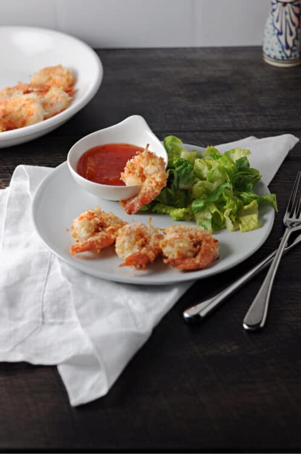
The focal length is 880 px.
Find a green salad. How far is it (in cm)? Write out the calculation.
Location: (211, 189)
Endpoints: (168, 175), (276, 208)
Apparent span = √((276 − 168)² + (208 − 175)²) = 113 px
True span ≈ 10.3 cm
Depth = focal length × true span / apparent span = 880 × 10.3 / 113 = 80.2 cm
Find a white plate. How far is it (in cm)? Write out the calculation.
Location: (105, 266)
Endpoints: (32, 215), (254, 252)
Apparent span = √((254 − 32)² + (252 − 215)²) = 225 px
True span ≈ 19.6 cm
Depth = focal length × true span / apparent span = 880 × 19.6 / 225 = 76.7 cm
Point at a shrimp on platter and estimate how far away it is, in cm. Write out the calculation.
Location: (144, 177)
Endpoints: (132, 213), (148, 144)
Apparent span = √((148 − 132)² + (213 − 144)²) = 71 px
True span ≈ 6.5 cm
Depth = focal length × true span / apparent span = 880 × 6.5 / 71 = 80.6 cm
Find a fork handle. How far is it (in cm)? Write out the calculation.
Location: (265, 290)
Endpoints: (249, 329), (288, 227)
Apparent span = √((288 − 249)² + (329 − 227)²) = 109 px
True span ≈ 8.8 cm
Depth = focal length × true span / apparent span = 880 × 8.8 / 109 = 71.0 cm
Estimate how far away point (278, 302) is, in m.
0.73
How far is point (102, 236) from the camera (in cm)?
74.6
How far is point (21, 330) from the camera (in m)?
0.71
